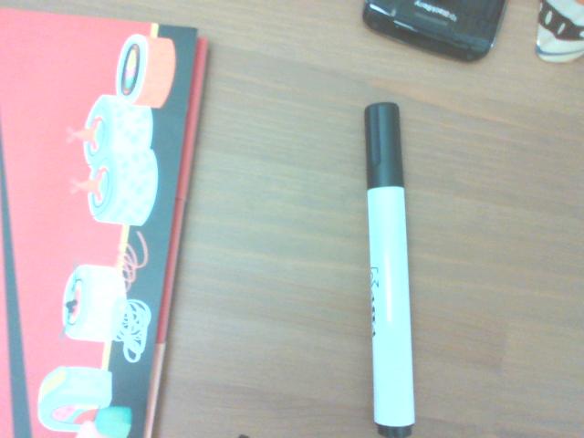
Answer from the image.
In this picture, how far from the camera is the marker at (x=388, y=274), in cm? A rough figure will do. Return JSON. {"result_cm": 21}
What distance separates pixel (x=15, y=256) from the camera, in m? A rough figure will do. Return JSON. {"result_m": 0.21}
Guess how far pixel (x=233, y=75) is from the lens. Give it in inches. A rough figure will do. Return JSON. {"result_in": 9}
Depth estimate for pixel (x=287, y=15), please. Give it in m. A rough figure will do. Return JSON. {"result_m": 0.23}
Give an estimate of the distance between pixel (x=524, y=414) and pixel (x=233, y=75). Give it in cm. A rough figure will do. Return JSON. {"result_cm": 18}
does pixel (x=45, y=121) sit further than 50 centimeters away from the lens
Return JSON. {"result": false}
